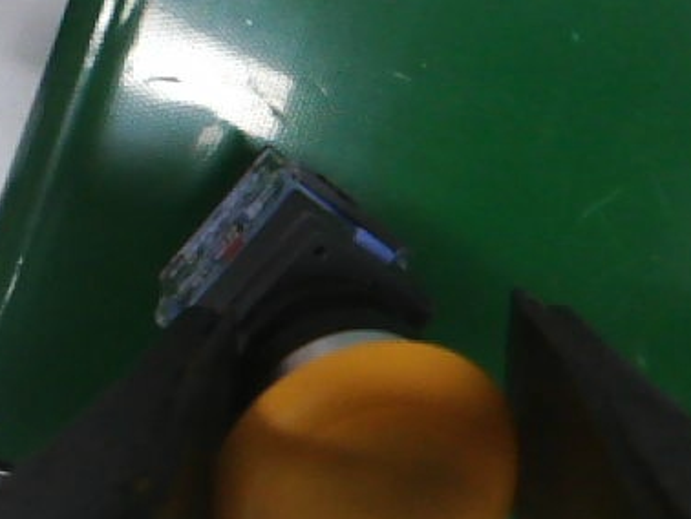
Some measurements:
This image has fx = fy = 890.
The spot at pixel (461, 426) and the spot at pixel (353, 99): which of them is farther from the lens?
The spot at pixel (353, 99), I'd say.
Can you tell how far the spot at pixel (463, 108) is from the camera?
Estimated at 19.3 cm.
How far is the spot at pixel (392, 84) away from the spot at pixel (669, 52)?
7.0 cm
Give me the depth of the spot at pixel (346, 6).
The camera is 17.9 cm from the spot at pixel (346, 6).
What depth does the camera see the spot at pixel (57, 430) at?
Somewhere near 18.3 cm.
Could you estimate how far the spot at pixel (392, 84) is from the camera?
Estimated at 18.7 cm.
